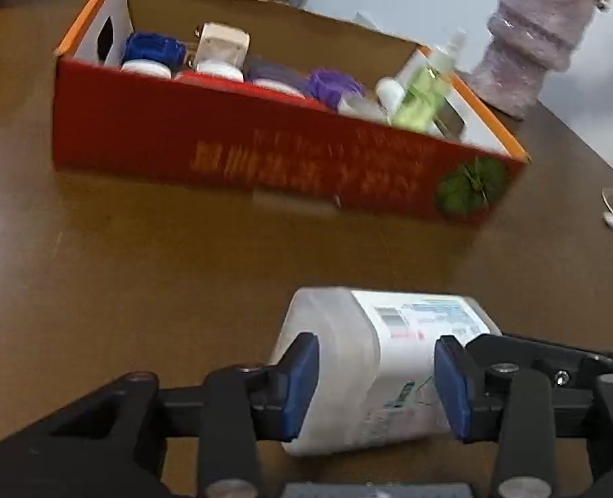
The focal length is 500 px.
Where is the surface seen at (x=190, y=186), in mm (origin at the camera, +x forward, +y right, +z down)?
(299, -71, -37)

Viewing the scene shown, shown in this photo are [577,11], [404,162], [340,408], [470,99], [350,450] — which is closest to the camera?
[340,408]

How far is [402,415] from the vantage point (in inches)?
6.88

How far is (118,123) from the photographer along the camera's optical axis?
25.6 cm

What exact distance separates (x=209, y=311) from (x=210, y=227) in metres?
0.06

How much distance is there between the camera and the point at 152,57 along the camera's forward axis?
37.0 centimetres

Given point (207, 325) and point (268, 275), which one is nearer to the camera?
point (207, 325)

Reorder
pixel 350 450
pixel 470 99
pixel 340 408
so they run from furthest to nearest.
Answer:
pixel 470 99 → pixel 350 450 → pixel 340 408

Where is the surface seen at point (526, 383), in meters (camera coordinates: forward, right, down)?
(0.094, 0.044, 0.028)

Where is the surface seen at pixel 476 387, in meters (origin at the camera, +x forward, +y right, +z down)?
(0.101, 0.036, 0.030)

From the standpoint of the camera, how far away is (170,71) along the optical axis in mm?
386

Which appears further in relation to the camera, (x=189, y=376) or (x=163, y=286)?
(x=163, y=286)

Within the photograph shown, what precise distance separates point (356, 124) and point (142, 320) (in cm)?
16.3

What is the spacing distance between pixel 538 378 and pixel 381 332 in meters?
0.07

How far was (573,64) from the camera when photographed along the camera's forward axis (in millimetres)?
756

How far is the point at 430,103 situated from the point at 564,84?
57.2 cm

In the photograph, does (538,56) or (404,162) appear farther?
(538,56)

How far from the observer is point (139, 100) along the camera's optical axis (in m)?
0.25

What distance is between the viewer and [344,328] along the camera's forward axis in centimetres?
15.9

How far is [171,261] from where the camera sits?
25.1 centimetres

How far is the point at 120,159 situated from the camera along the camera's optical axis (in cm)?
27.4

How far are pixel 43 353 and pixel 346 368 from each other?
0.13 metres

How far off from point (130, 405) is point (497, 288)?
290mm
